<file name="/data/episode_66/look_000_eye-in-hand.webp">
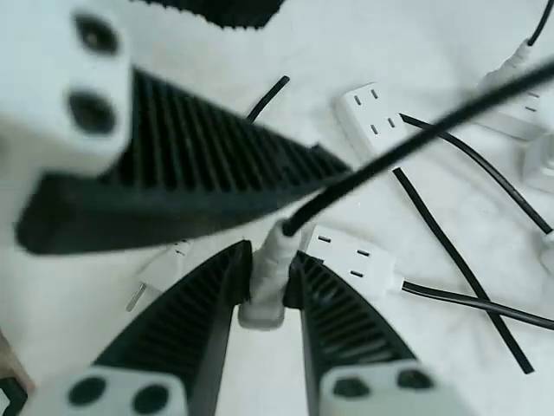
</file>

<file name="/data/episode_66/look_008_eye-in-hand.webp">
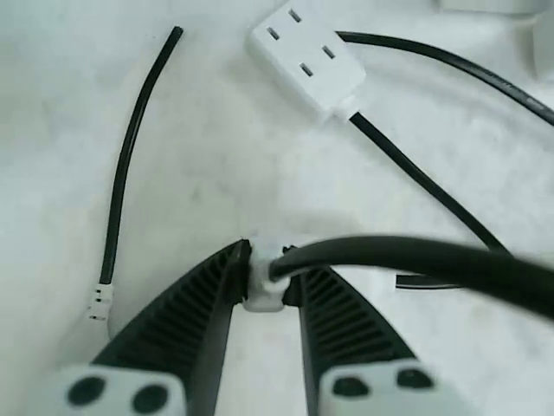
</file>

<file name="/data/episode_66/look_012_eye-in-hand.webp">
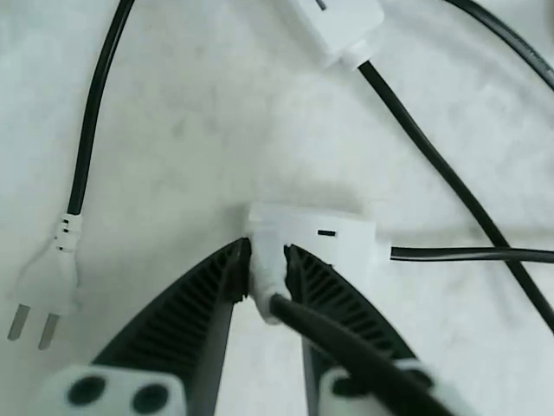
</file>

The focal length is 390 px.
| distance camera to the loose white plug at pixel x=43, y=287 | 16.5 cm. |
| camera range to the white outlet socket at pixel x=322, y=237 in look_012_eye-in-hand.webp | 15.2 cm. |
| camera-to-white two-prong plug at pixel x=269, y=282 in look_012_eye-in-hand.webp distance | 11.6 cm. |
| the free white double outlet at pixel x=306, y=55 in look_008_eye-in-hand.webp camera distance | 16.7 cm. |
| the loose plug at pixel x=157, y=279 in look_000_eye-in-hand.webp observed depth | 22.7 cm. |
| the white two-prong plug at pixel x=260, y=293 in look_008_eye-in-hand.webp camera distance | 12.2 cm. |
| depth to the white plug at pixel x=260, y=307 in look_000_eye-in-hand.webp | 12.6 cm. |
